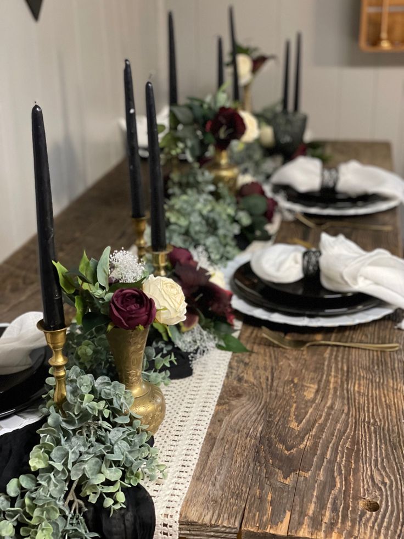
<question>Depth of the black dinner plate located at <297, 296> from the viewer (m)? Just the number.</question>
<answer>1.61</answer>
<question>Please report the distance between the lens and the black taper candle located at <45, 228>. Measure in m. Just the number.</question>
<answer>1.18</answer>
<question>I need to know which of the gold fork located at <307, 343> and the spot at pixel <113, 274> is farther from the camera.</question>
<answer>gold fork located at <307, 343></answer>
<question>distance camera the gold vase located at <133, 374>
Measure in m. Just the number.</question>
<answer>1.28</answer>
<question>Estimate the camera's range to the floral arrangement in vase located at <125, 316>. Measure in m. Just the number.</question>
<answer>1.20</answer>
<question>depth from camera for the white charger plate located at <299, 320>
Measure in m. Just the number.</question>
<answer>1.58</answer>
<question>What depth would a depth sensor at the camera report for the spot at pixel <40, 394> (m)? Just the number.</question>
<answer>1.32</answer>
